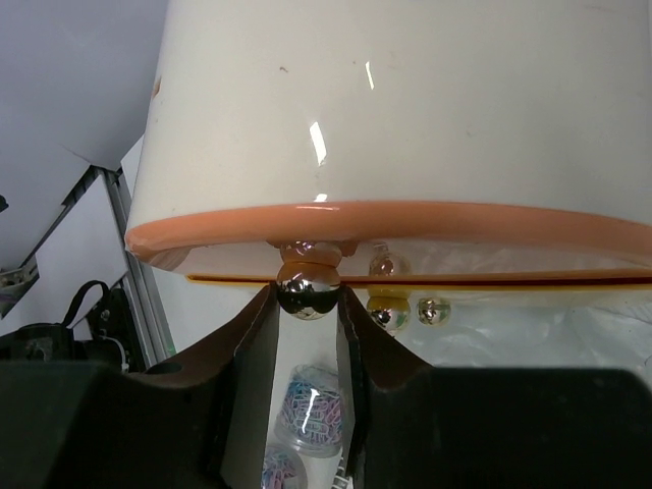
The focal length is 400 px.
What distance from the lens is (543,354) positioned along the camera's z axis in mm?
273

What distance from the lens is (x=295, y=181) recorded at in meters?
0.097

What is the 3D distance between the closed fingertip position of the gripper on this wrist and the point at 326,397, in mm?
193

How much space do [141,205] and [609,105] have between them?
0.448ft

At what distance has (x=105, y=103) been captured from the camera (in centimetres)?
55.9

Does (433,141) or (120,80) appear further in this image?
(120,80)

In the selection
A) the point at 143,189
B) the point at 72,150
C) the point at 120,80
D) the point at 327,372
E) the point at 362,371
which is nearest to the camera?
the point at 362,371

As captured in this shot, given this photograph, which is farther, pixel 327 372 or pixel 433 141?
pixel 327 372

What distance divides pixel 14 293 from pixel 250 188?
80.8 cm

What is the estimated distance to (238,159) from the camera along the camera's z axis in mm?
105

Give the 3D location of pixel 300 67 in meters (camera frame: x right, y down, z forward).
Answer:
(-0.007, -0.046, 0.101)

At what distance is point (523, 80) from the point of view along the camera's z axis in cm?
9.3

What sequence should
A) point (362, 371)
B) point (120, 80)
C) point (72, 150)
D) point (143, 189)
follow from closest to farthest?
point (362, 371) < point (143, 189) < point (120, 80) < point (72, 150)

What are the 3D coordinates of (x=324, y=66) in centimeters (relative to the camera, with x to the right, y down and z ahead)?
(0.0, -4.6, 9.9)

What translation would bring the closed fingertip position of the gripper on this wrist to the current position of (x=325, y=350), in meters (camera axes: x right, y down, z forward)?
(0.006, 0.076, 0.219)

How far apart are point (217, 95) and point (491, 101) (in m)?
0.073

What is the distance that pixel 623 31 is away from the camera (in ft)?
0.321

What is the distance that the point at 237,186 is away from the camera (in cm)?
10.4

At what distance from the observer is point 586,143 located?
0.094m

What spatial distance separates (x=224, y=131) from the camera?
0.357ft

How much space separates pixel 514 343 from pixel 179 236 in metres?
0.255

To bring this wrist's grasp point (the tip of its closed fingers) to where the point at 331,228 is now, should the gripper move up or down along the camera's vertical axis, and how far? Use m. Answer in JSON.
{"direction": "up", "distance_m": 0.022}

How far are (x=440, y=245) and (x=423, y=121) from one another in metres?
0.030

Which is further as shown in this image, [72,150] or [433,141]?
[72,150]

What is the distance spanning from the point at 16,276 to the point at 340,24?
0.830m

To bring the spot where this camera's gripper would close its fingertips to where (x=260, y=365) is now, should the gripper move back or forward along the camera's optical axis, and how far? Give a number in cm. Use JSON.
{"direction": "back", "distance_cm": 5.1}

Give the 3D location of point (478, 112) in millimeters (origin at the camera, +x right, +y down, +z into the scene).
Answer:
(35, -32, 93)
